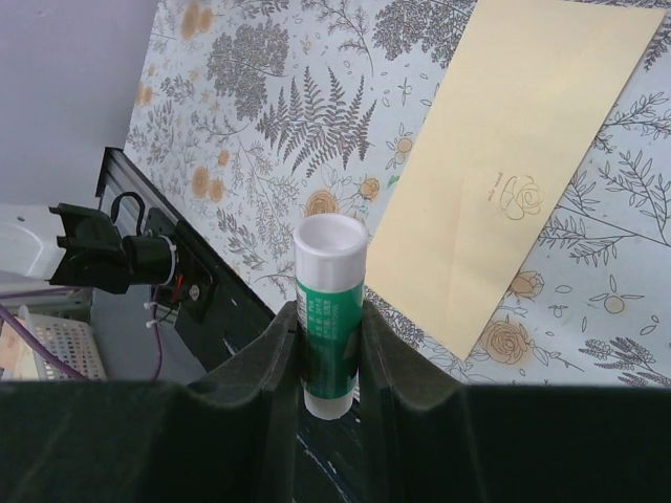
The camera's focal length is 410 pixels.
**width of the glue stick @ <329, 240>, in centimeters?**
I'd put it at 1.8 cm.

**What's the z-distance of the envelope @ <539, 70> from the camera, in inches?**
I'd say 9.6 in.

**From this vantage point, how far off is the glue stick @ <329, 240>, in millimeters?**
104 mm or so.

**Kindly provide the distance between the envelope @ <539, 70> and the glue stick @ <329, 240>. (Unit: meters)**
Roughly 0.216 m in a straight line.

